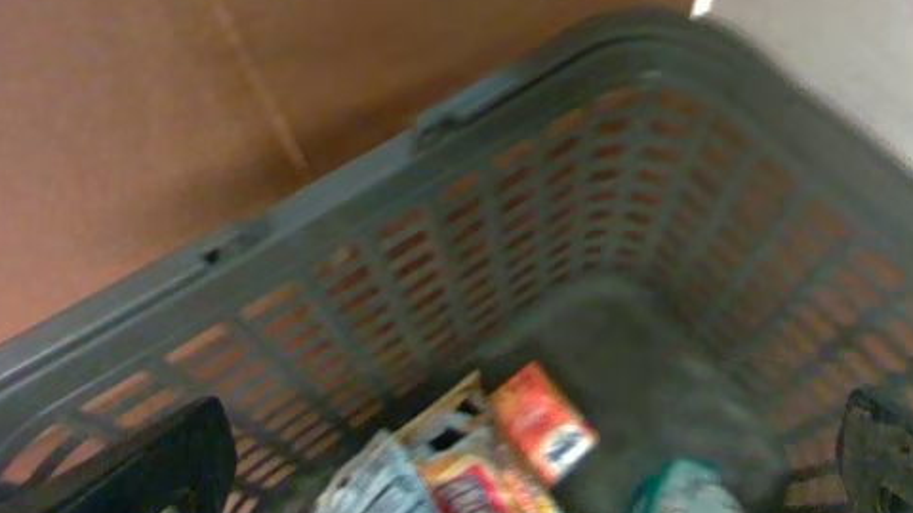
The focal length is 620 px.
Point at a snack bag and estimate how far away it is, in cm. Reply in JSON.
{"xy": [542, 424], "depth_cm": 44.3}
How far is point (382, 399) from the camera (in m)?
0.45
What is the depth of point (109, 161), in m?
0.36
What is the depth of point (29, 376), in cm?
24.7
